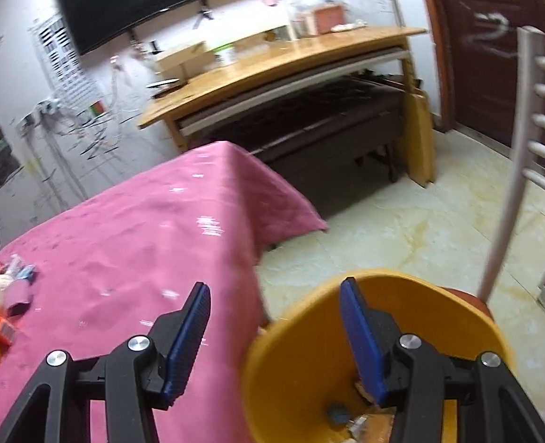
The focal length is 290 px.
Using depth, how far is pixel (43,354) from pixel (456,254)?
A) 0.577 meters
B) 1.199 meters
B) 1.199 meters
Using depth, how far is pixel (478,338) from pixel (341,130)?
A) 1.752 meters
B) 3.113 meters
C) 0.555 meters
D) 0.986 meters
D) 0.986 meters
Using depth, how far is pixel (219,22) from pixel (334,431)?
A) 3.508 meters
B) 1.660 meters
B) 1.660 meters
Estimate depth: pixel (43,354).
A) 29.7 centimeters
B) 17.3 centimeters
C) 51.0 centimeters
B) 17.3 centimeters
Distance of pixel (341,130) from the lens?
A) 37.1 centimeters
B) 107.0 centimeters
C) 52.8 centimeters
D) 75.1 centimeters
B) 107.0 centimeters
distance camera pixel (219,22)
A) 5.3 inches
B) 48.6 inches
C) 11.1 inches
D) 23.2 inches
B) 48.6 inches
